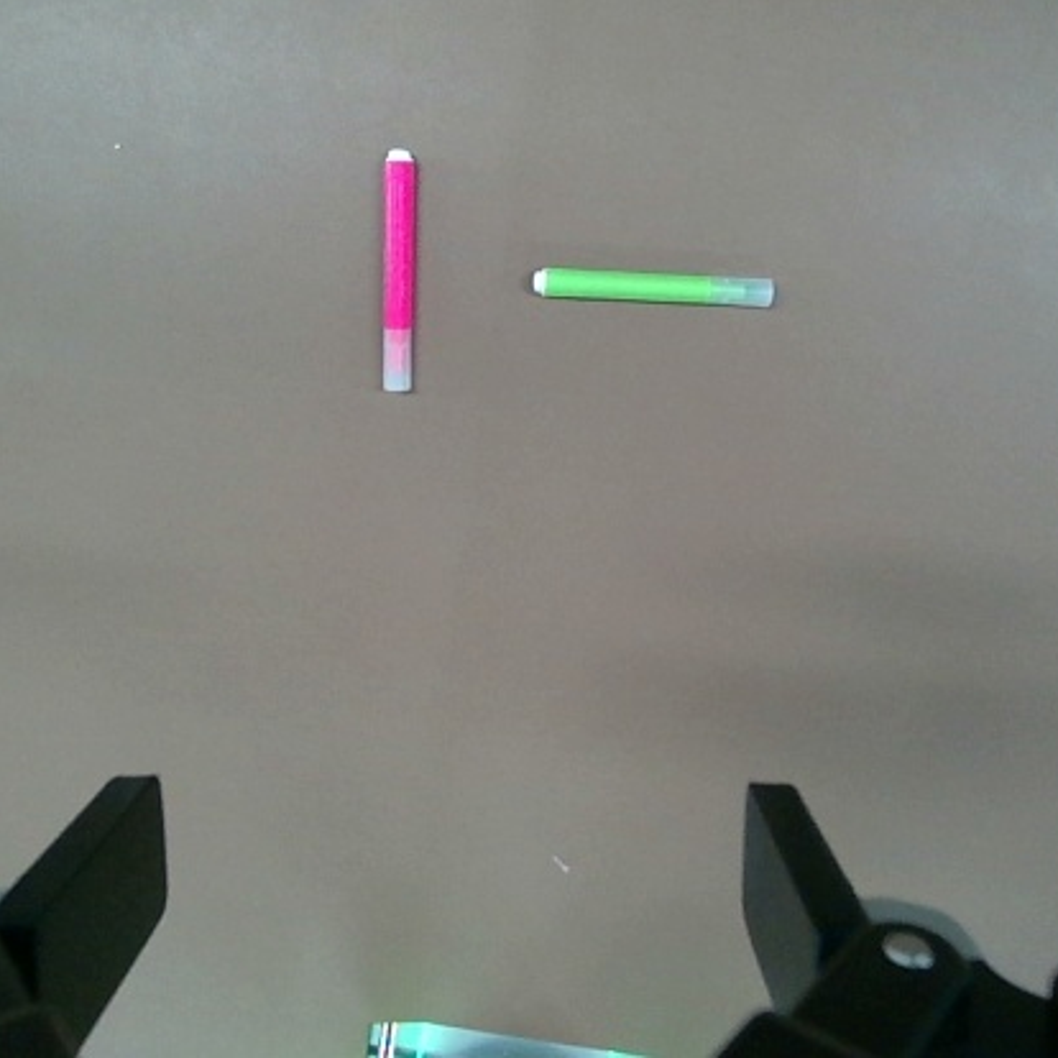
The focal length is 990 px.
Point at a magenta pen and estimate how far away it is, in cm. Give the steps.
Location: (402, 164)
Endpoints: (399, 149), (399, 392)
Size in the image = 392 - 149 = 243 px
Real size ≈ 13.5 cm
Distance = focal length · real size / size in the image = 990 · 13.5 / 243 = 55.0 cm
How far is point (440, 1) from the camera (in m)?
0.53
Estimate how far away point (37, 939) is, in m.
0.11
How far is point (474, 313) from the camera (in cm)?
56.4
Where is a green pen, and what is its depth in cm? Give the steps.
Location: (555, 284)
Endpoints: (532, 281), (772, 293)
Size in the image = √((772 - 532)² + (293 - 281)²) = 240 px
Real size ≈ 13.4 cm
Distance = focal length · real size / size in the image = 990 · 13.4 / 240 = 55.3 cm
